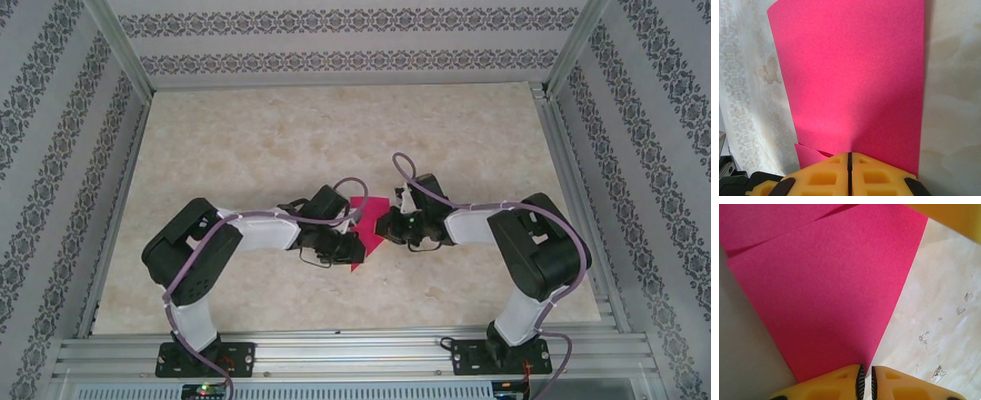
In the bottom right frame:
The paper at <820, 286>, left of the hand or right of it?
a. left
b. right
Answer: a.
